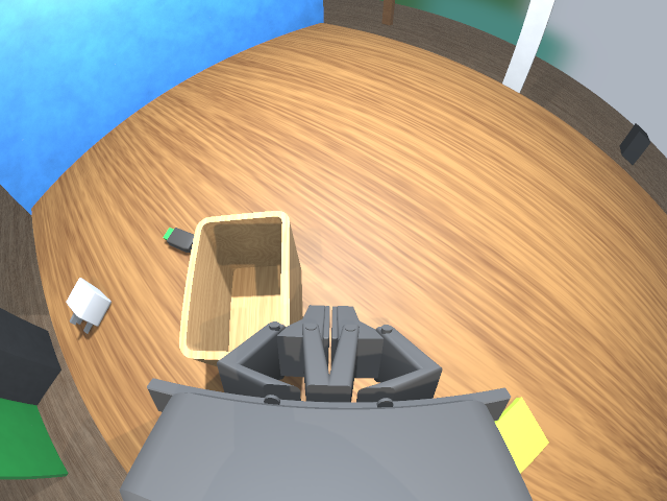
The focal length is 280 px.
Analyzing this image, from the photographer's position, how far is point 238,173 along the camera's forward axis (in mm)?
351

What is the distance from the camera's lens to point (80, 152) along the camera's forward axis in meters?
0.405

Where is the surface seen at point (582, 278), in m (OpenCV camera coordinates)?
(0.333, 0.037, 0.271)

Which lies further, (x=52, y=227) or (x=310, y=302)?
(x=52, y=227)

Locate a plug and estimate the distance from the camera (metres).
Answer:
(179, 239), 0.289 metres

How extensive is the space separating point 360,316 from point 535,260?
0.232 metres

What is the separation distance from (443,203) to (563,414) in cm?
29.3

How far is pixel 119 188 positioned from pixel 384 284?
1.384 feet

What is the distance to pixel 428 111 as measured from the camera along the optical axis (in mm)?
426

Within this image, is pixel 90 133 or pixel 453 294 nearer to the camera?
pixel 453 294

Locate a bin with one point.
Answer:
[239, 282]

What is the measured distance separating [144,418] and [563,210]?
0.601 metres

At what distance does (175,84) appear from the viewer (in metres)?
0.507

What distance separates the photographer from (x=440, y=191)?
334 mm

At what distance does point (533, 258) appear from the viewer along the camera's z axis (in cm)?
28.7

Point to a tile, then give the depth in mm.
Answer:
(521, 433), 185 mm

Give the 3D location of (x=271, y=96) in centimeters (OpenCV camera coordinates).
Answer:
(-11.2, -27.9, 44.8)

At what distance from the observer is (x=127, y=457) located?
17.7 cm

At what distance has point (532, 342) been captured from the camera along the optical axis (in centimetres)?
23.8

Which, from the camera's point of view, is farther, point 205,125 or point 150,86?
point 150,86
